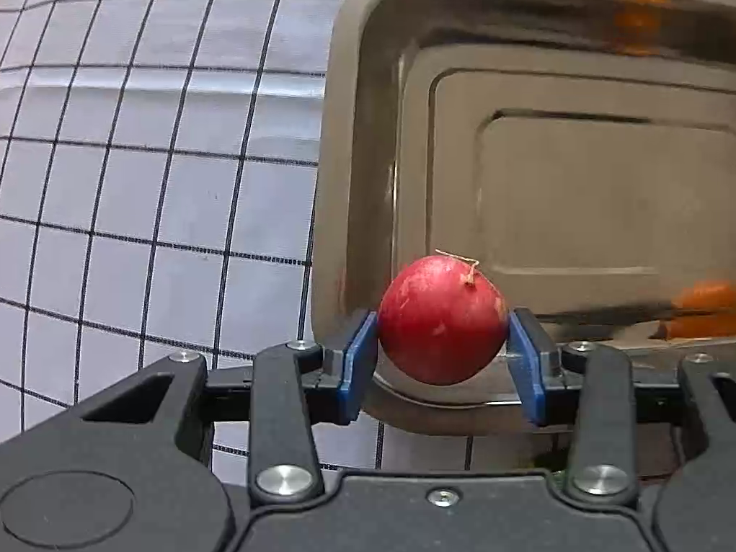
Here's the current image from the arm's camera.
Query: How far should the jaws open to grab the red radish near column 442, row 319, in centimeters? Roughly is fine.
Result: 4
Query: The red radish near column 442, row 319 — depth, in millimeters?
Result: 144
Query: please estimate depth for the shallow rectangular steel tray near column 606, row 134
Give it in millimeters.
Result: 233
